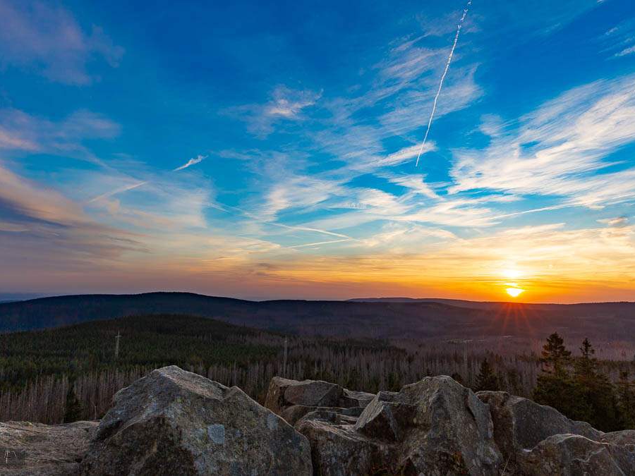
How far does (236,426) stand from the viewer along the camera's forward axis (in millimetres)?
10546

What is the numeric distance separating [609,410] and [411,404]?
58143mm

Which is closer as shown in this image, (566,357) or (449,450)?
(449,450)

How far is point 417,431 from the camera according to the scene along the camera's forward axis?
12.3m

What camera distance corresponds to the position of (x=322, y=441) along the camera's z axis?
38.5 ft

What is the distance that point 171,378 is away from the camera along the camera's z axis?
442 inches

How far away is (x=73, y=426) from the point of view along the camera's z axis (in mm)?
14745

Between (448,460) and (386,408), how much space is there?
97.0 inches

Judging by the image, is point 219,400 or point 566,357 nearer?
point 219,400

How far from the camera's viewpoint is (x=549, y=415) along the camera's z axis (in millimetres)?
15532

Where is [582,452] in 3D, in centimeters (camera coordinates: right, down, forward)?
(810, 661, 1153)

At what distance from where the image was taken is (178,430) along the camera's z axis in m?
9.53

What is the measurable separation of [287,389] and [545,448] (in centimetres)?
1596

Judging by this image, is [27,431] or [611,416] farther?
[611,416]

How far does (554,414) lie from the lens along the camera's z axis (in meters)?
15.8

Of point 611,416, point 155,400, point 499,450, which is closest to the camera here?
point 155,400

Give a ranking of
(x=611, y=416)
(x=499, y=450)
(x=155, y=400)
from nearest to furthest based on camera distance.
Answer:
(x=155, y=400) → (x=499, y=450) → (x=611, y=416)

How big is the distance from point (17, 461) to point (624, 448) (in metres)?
18.7

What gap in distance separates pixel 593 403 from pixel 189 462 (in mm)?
64453

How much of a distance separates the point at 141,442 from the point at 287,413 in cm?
1016

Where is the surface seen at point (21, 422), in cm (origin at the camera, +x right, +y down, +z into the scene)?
(-1044, 661, 1413)

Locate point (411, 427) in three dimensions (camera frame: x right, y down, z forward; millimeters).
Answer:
(3103, 6286, 12600)

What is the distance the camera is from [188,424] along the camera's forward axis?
9821 mm
